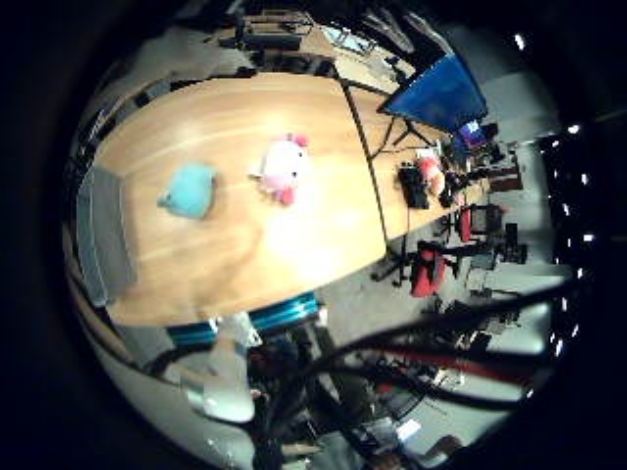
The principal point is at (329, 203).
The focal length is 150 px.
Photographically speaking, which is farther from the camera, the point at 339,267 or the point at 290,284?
the point at 339,267

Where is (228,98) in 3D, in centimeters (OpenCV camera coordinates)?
(-30.9, -36.3, 31.9)

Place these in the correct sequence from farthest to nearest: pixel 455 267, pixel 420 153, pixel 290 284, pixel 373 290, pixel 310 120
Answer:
pixel 373 290 > pixel 455 267 > pixel 420 153 > pixel 310 120 > pixel 290 284

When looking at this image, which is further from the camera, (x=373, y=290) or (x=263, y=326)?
(x=373, y=290)

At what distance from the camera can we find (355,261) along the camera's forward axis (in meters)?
0.461

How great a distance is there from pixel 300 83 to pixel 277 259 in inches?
24.00

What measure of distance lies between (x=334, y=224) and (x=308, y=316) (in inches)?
13.05

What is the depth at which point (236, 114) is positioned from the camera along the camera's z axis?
33.2 centimetres

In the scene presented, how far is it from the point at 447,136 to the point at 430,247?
3.501 feet

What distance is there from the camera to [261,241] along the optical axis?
352mm

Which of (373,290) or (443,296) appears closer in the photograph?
(373,290)

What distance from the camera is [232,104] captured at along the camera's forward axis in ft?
1.069

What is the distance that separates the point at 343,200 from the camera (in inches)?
17.99

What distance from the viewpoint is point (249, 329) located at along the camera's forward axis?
345 mm

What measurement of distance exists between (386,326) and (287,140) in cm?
209.9

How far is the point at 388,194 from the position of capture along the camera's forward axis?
0.604 m

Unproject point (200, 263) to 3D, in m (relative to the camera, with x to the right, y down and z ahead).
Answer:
(-0.316, 0.119, 0.282)

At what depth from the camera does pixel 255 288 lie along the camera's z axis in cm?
33.4

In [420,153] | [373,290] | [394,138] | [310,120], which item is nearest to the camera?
[310,120]

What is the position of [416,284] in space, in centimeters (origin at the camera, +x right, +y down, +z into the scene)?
(69.0, 54.0, 96.8)

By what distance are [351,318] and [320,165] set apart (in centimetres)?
147.5

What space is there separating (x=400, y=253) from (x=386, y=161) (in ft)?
4.187

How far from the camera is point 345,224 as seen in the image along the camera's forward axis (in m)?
0.454
